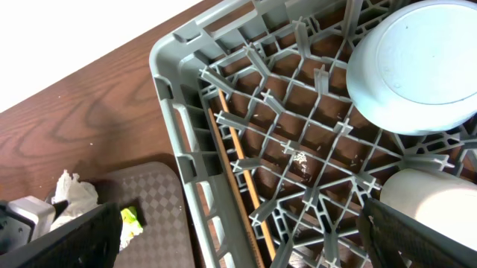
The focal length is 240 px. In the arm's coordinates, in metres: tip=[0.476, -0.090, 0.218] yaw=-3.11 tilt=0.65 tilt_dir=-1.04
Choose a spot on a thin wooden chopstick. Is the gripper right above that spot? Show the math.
Thin wooden chopstick: at (250, 185)
Spot straight below the gripper: (296, 183)
Gap right in the picture: about -0.055 m
Gap up in the picture: about -0.004 m
Picture right, in the arm's axes = (cos(yaw), sin(yaw)) = (cos(-3.11), sin(-3.11)) = (-1.000, -0.032)
Picture up, in the arm's axes = (-sin(yaw), cos(yaw)) = (0.032, -1.000)
Move = gap right * picture right + gap up * picture up = -0.055 * (-1.000, -0.032) + (-0.004) * (0.032, -1.000) = (0.055, 0.006) m
Goal = tip + move = (0.476, -0.090) + (0.055, 0.006) = (0.531, -0.084) m
Distance to move = sqrt(0.055^2 + 0.006^2) = 0.055 m
Lined up (within 0.02 m)? 0.055 >= 0.02, so no
